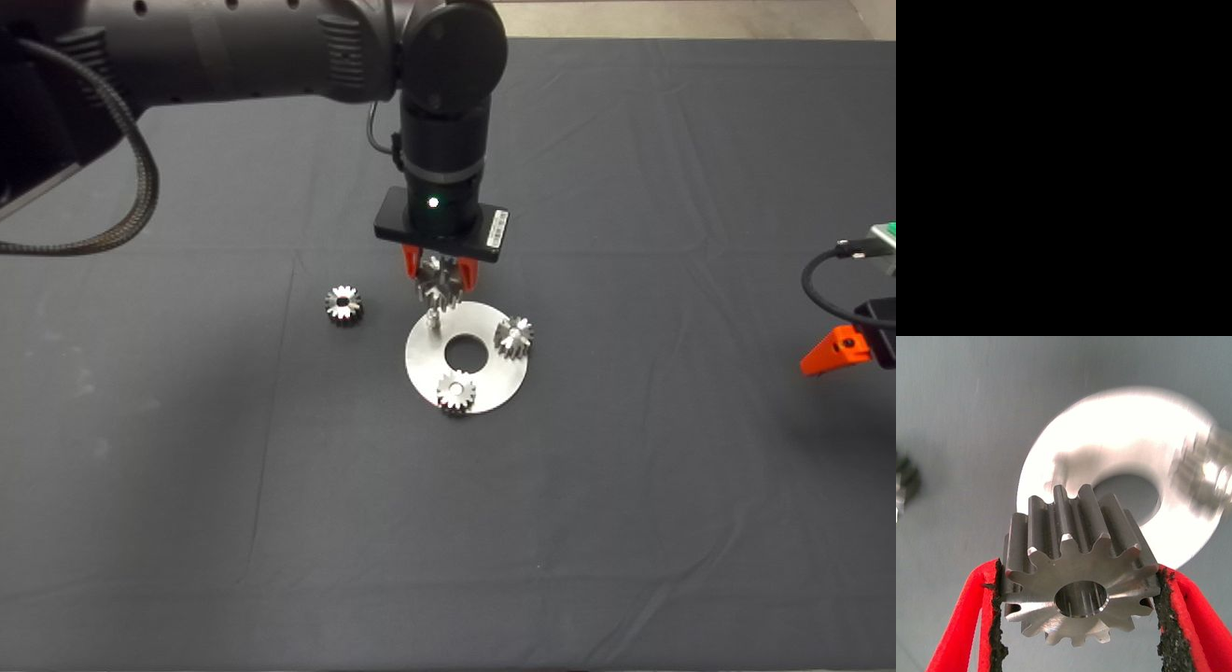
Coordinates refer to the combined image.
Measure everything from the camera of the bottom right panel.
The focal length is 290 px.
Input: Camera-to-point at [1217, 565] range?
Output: 24.0 centimeters
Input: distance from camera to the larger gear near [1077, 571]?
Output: 8.1 centimeters
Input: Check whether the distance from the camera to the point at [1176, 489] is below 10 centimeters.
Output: nope
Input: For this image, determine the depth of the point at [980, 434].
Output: 17.6 centimeters
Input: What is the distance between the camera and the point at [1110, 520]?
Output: 9.1 centimeters
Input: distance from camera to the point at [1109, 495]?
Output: 10.0 centimeters
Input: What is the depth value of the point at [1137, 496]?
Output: 20.3 centimeters
